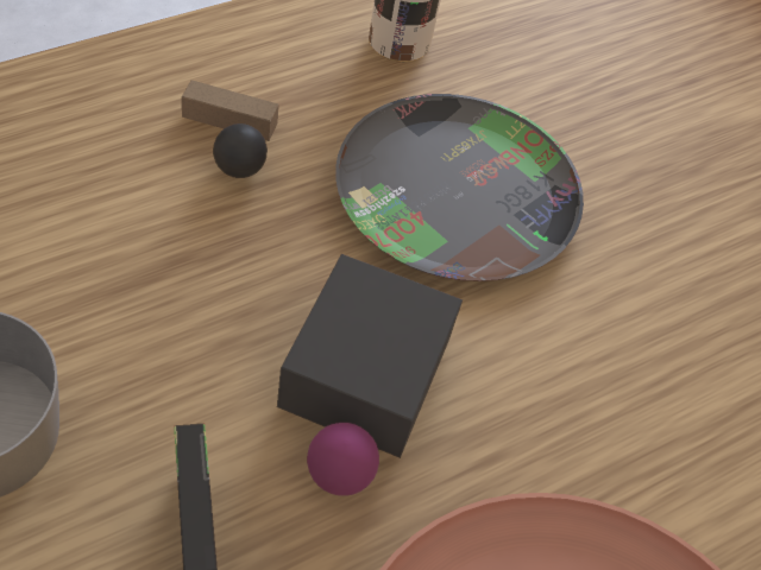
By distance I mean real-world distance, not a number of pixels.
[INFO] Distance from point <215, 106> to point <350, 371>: 0.265 m
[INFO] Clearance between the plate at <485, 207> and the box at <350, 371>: 0.038 m
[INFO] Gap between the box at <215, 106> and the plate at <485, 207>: 0.055 m
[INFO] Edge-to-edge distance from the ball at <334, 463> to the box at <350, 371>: 0.005 m
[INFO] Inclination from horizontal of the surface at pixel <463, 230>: 0°
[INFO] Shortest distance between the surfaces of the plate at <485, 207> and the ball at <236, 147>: 0.051 m
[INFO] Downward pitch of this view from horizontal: 53°
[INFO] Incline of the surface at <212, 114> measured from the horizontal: 90°
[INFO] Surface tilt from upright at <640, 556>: 69°
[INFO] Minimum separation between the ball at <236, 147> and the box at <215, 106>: 0.015 m
